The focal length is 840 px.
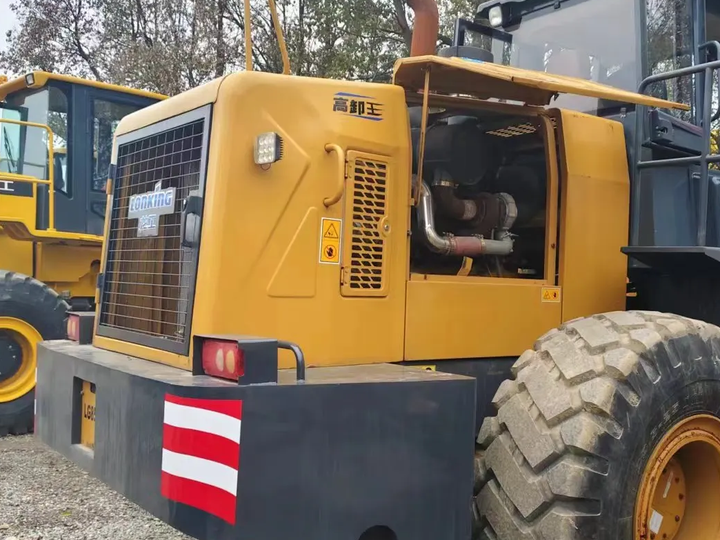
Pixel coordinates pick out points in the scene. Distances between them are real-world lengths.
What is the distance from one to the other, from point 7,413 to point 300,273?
5459mm

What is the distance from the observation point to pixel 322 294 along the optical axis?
3.06m

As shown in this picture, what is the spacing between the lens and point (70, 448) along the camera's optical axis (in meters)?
3.44

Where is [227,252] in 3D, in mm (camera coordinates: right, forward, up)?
(-451, 2961, 60)

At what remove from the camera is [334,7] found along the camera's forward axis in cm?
1576

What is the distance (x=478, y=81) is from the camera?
10.6ft

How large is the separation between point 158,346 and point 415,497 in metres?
1.24

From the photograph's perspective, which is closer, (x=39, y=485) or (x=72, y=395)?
(x=72, y=395)

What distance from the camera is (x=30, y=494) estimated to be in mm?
5625

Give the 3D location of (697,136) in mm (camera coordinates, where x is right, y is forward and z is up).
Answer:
(1728, 4188, 684)

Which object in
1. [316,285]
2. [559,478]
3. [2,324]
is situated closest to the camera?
[559,478]

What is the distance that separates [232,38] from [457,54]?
16.6m

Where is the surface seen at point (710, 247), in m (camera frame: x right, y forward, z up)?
(1.61, 3.75, 0.11)

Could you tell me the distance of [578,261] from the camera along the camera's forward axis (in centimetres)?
367

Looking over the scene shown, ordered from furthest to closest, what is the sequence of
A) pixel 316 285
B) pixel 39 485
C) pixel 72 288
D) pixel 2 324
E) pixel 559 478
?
pixel 72 288 → pixel 2 324 → pixel 39 485 → pixel 316 285 → pixel 559 478

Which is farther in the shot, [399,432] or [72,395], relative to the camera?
[72,395]

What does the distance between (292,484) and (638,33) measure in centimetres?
285

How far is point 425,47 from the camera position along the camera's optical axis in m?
3.35

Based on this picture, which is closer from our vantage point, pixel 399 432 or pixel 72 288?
pixel 399 432

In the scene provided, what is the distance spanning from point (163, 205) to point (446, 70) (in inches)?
49.2

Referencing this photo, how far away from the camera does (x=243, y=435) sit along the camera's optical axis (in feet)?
7.98

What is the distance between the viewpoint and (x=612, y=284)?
3.81 meters

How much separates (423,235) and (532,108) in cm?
76
